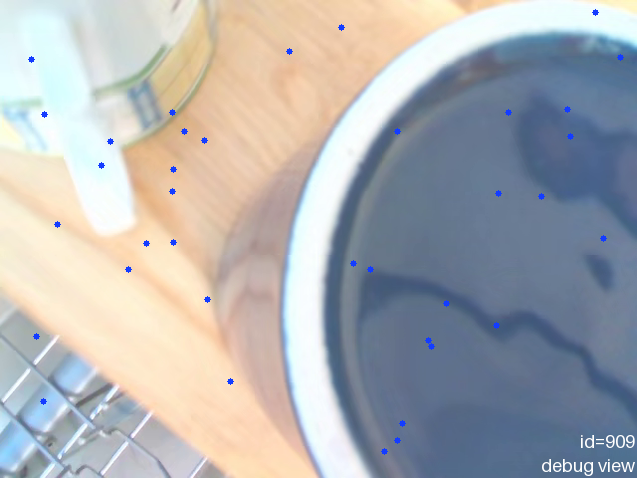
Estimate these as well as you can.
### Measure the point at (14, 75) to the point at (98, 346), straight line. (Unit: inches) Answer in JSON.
{"answer_in": 2.9}

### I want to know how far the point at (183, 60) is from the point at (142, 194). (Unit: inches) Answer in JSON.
{"answer_in": 1.6}

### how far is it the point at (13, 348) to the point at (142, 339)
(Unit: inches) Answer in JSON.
{"answer_in": 12.7}

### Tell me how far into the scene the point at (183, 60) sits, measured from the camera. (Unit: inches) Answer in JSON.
{"answer_in": 6.4}

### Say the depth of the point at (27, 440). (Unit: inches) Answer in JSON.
{"answer_in": 16.5}

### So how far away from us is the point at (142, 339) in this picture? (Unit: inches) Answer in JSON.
{"answer_in": 6.7}

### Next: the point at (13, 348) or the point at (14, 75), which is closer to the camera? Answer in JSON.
{"answer": "point at (14, 75)"}

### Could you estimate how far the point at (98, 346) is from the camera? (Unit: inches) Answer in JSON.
{"answer_in": 6.6}

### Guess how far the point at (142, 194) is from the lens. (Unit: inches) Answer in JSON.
{"answer_in": 6.9}

